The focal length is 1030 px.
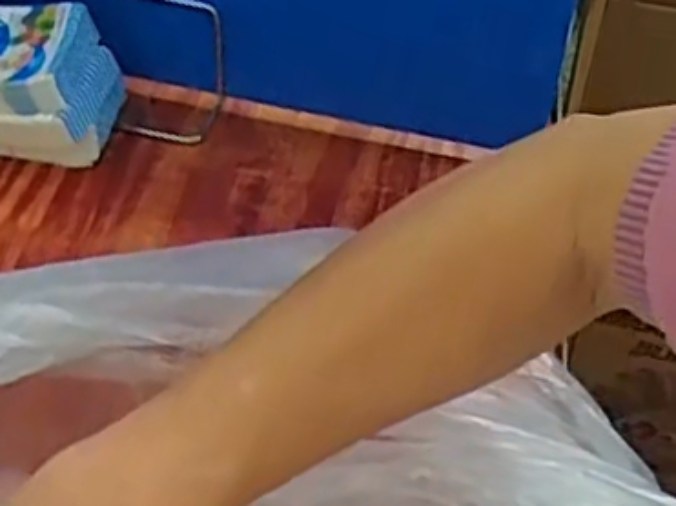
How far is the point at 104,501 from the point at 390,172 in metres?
0.355

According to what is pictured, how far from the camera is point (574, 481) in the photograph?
444mm

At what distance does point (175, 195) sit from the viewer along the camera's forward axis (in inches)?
25.01

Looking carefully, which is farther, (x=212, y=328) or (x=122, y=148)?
(x=122, y=148)

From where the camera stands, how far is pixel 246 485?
0.348m

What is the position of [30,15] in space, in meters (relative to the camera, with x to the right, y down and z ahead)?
(-0.186, -0.145, 0.638)

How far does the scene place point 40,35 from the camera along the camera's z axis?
630 mm

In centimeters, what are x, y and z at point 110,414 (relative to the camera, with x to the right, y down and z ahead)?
(-10.3, 7.3, 48.0)

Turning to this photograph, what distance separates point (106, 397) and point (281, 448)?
148mm

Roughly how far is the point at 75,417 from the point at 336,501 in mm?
126

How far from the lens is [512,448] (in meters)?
0.446

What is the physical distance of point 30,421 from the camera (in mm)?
475

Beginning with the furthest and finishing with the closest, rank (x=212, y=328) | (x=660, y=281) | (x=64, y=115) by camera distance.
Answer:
(x=64, y=115) → (x=212, y=328) → (x=660, y=281)

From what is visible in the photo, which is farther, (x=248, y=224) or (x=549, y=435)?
(x=248, y=224)

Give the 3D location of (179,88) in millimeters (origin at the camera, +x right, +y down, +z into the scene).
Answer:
(-106, -111, 702)

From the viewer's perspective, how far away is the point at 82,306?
403 mm

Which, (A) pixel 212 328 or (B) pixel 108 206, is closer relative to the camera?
(A) pixel 212 328

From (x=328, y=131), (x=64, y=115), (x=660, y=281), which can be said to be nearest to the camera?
(x=660, y=281)

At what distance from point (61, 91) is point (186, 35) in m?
0.100

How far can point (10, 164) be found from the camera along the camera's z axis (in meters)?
0.656

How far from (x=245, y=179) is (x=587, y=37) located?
1.009 feet

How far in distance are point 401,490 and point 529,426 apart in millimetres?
63

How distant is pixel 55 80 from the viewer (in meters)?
0.605
